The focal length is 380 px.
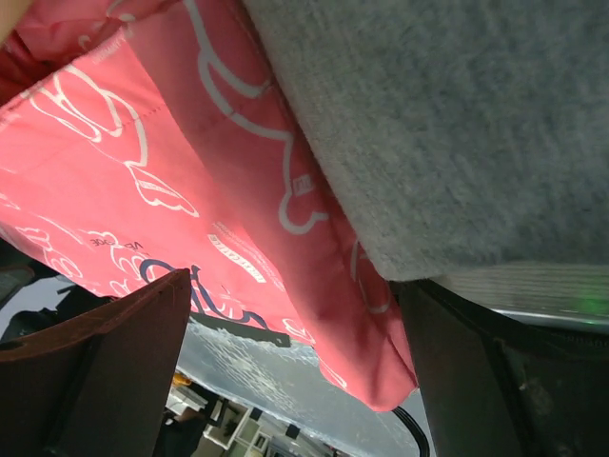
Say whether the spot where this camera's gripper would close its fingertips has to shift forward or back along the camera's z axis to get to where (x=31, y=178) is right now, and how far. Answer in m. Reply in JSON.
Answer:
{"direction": "forward", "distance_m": 0.049}

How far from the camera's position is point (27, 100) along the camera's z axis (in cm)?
12.8

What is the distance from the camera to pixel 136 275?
304 millimetres

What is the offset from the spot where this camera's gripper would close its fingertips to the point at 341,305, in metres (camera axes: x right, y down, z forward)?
(0.016, 0.006, -0.024)

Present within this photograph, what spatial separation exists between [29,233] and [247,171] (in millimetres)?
308

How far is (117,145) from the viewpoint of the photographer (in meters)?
0.135

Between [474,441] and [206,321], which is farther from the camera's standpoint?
[206,321]

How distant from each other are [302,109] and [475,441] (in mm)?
86

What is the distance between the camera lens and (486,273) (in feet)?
0.506

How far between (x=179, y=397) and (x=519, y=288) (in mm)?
1683

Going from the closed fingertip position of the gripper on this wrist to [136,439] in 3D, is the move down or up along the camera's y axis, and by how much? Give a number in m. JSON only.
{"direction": "down", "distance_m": 0.038}

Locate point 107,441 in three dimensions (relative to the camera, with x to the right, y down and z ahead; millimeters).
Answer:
(-44, 48, 85)

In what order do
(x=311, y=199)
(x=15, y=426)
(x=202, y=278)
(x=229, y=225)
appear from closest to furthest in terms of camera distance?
(x=15, y=426)
(x=311, y=199)
(x=229, y=225)
(x=202, y=278)

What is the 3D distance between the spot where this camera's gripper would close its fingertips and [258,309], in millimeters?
91

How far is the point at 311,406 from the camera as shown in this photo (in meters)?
0.521

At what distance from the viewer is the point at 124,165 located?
0.147 meters

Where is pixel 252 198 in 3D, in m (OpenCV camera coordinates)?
(-0.012, -0.009, 0.097)

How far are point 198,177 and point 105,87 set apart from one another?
4.2 cm

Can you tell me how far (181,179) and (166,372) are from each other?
69 mm

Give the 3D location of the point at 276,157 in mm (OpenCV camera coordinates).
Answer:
(-6, -18, 92)

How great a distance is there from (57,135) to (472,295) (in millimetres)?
188

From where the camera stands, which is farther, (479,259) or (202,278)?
(202,278)

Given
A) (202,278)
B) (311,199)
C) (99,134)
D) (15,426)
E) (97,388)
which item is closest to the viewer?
(15,426)

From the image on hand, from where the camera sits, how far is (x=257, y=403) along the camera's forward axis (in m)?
0.760

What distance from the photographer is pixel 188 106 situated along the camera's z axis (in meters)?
0.084

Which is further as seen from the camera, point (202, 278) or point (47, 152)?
point (202, 278)

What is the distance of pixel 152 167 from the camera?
0.460 ft
